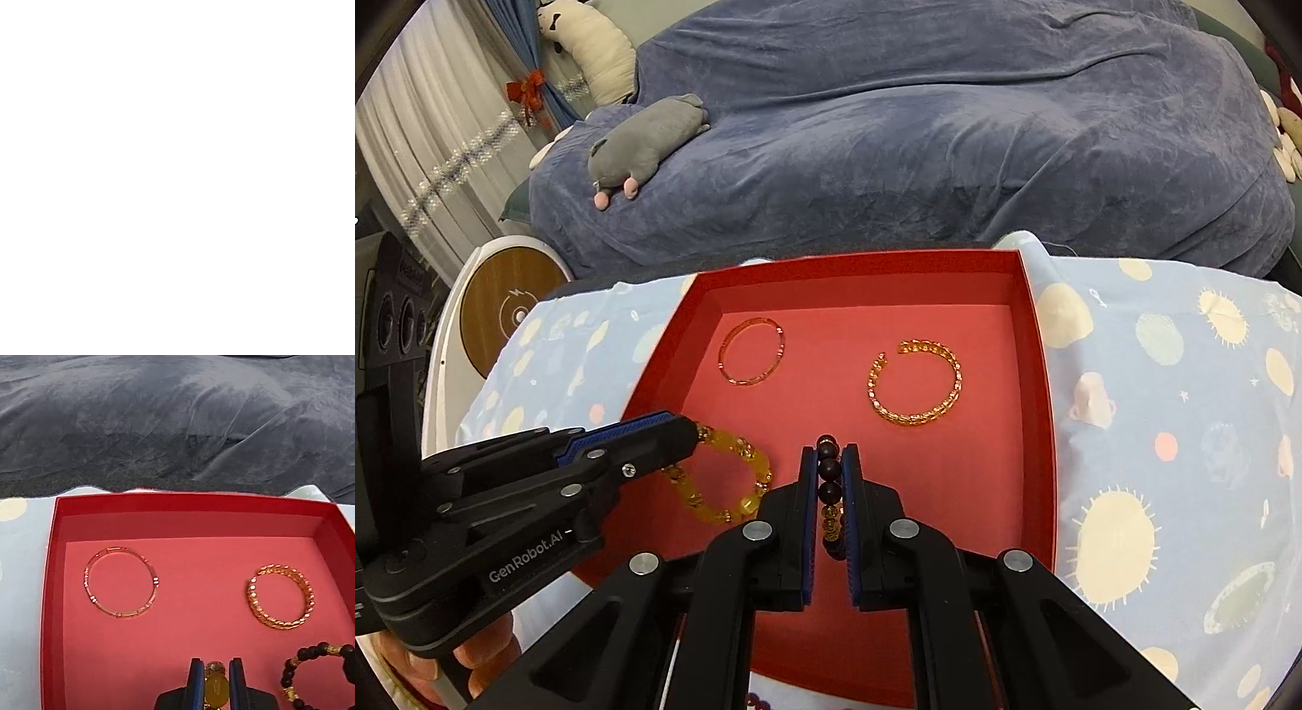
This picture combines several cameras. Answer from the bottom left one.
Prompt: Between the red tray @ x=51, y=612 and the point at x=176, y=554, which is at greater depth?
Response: The point at x=176, y=554.

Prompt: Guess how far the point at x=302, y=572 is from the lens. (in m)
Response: 0.257 m.

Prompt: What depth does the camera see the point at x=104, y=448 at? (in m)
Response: 0.682 m.

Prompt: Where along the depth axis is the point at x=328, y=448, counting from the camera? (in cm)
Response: 75.8 cm.

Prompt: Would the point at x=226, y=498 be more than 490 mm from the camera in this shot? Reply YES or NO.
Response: NO.

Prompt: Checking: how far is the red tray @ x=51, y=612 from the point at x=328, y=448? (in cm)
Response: 81.9 cm.

